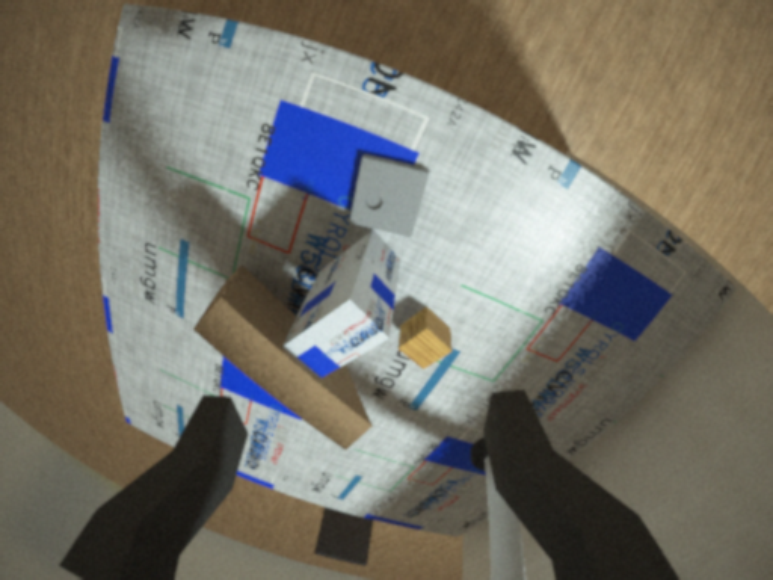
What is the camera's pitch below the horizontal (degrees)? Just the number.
57
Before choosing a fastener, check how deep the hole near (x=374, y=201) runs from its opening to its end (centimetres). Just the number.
0.4
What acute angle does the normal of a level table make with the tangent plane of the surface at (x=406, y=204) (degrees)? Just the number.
90
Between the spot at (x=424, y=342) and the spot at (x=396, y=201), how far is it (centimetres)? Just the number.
14.8
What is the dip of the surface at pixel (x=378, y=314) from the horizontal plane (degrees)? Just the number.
89
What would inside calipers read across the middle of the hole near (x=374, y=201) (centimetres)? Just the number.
1.6
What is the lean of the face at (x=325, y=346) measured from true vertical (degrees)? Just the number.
90
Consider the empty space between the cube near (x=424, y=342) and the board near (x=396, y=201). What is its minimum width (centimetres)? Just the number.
8.9
